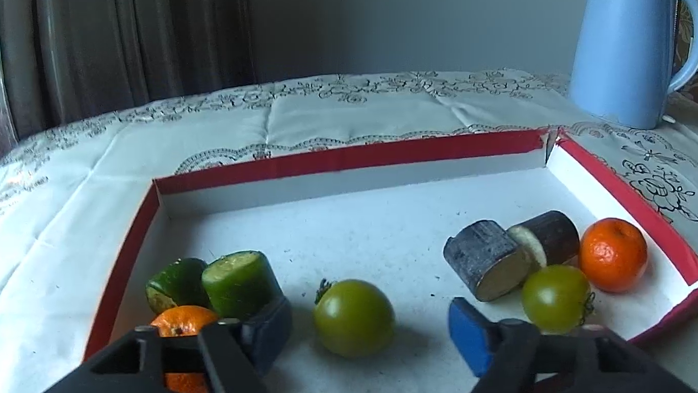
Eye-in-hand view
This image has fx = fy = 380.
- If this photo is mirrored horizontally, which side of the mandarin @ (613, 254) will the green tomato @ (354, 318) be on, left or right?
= right
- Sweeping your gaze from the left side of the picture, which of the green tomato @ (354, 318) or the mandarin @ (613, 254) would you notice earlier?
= the green tomato
